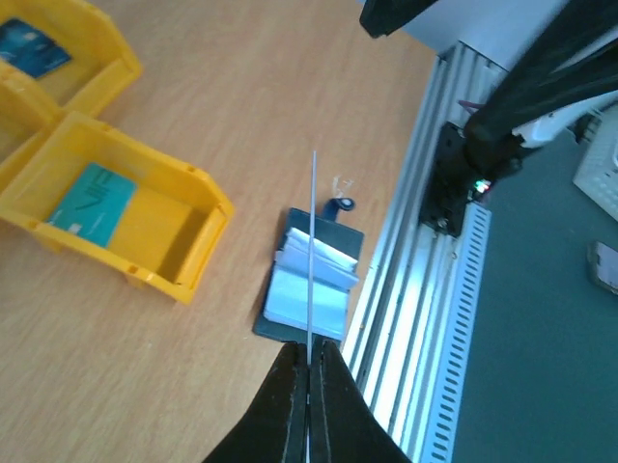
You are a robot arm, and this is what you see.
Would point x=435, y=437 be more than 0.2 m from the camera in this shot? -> yes
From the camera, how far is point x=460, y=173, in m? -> 0.538 m
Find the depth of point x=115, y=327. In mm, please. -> 377 mm
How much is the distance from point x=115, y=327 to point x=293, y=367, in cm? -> 36.1 cm
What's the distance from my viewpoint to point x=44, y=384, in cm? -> 34.3 cm
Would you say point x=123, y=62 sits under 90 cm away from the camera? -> yes
